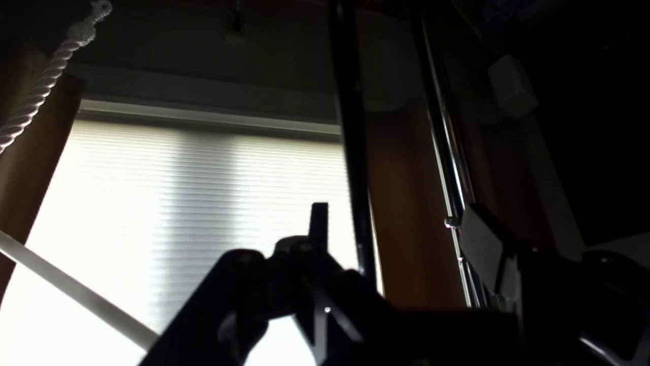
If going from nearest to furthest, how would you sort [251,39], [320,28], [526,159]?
1. [526,159]
2. [251,39]
3. [320,28]

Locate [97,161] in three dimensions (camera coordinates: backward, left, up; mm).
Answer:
(-1055, 653, 65)

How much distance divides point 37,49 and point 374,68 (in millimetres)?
1156

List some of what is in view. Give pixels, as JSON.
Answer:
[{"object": "white bar", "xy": [75, 290]}, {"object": "bright window blind", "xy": [203, 203]}]

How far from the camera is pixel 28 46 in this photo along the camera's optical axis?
37.42 inches

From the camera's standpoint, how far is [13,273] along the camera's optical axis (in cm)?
86.2

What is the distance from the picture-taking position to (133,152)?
1.103 meters

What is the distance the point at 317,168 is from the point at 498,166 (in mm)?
636

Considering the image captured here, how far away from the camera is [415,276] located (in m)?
1.044

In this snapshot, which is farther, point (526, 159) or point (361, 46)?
point (361, 46)

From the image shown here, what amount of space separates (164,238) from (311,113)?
2.177 feet

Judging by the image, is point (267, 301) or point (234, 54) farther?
point (234, 54)

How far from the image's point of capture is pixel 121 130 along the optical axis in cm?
112.6

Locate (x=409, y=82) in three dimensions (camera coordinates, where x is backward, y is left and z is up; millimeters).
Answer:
(-1612, -352, 440)

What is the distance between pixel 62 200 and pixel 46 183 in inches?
2.99

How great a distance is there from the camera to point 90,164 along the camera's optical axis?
1.044 metres

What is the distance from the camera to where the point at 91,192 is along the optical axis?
1007 millimetres

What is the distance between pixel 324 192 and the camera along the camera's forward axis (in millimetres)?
1199
